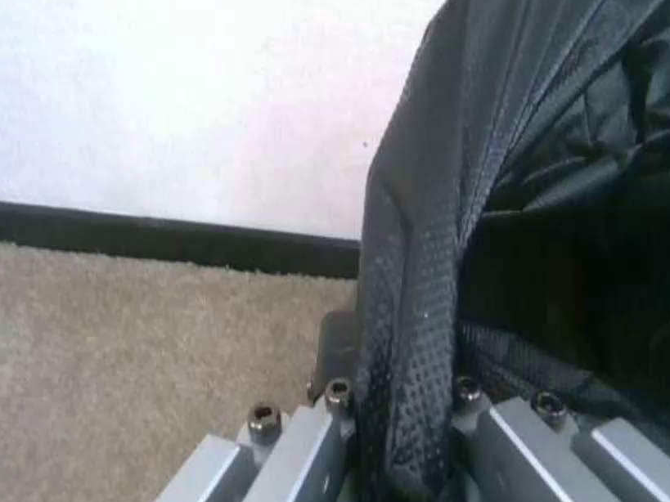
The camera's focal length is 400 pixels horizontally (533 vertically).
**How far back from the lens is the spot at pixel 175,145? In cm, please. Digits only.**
46.4

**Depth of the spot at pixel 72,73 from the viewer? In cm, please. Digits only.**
41.7

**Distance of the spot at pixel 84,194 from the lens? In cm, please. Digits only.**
50.5

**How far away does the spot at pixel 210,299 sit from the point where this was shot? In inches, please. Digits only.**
20.7

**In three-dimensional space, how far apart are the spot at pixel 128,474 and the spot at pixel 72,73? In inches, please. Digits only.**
12.1

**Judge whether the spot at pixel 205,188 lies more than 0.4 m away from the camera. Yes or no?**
yes

